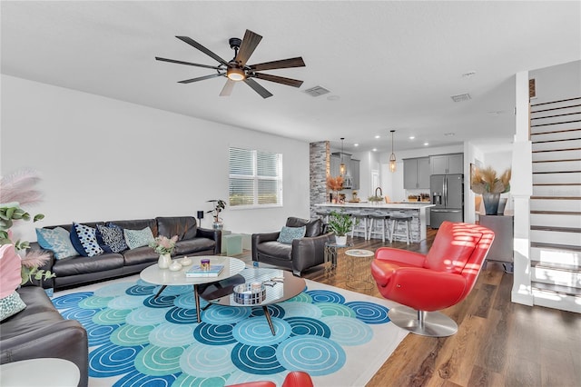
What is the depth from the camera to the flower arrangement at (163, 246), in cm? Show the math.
Edges: (148, 245), (176, 245)
Actual span parallel to the image plane ≈ 31.4 cm
Apparent span = 176 - 148 = 28 px
Focal length ≈ 280 px
Distance from the camera = focal length * actual span / apparent span = 280 * 31.4 / 28 = 314.0 cm
